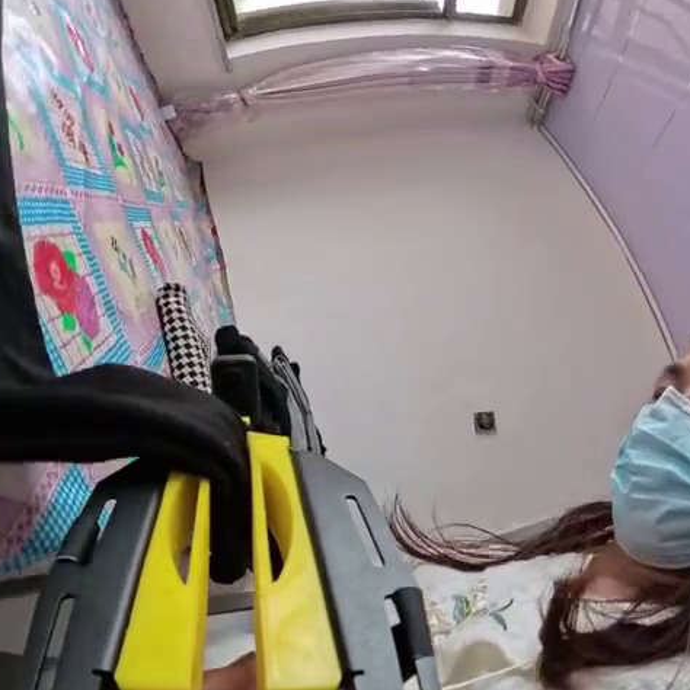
Q1. What's the depth to the spot at pixel (178, 182)? Give it in m.
A1. 1.45 m

Q2. Determine whether the spot at pixel (530, 389) or the spot at pixel (358, 216) is closer to the camera.
A2. the spot at pixel (530, 389)

Q3. Ranking the spot at pixel (370, 118) and the spot at pixel (481, 424) by distance from the camera, which comes out farther?
A3. the spot at pixel (370, 118)

